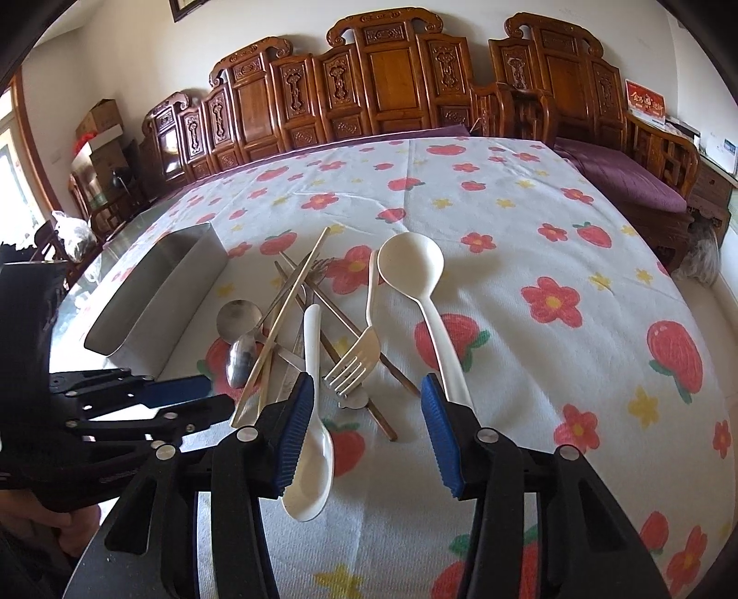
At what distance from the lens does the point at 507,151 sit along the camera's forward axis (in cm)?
44.9

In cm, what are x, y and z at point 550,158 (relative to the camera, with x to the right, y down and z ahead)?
(36.3, -30.3, 41.5)

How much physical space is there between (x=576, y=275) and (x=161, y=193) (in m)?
2.199

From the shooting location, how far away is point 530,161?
40.6 cm

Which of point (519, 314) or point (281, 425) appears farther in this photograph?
point (519, 314)

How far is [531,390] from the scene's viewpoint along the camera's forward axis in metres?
0.155

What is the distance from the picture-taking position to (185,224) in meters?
0.495

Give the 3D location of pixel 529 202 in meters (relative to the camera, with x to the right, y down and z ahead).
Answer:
(0.209, -0.140, 0.304)

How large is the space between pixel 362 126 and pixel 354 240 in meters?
1.091

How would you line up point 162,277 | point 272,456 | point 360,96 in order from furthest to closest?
1. point 360,96
2. point 162,277
3. point 272,456

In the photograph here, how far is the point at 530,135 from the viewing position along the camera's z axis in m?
0.663

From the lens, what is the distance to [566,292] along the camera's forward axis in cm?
20.0

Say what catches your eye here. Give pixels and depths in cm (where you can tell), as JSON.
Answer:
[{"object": "red sign", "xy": [645, 105]}, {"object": "plastic fork", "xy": [357, 360], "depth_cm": 17.0}]

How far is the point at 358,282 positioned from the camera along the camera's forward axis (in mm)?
253

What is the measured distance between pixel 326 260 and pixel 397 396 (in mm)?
166

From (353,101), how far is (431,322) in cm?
127.1

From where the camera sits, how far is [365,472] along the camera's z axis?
14.3 centimetres
